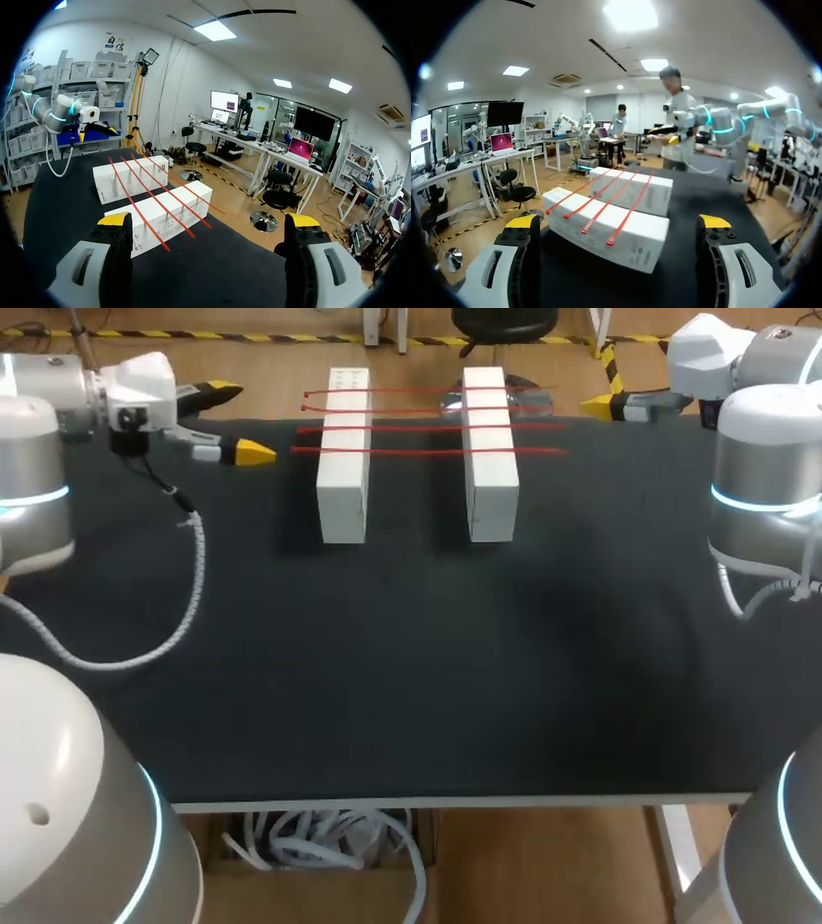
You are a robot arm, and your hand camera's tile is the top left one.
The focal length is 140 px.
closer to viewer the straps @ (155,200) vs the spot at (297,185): straps @ (155,200)
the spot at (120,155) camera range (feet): 2.2
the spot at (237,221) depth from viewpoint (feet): 4.6
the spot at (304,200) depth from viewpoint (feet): 6.4
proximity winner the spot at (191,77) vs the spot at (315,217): spot at (315,217)
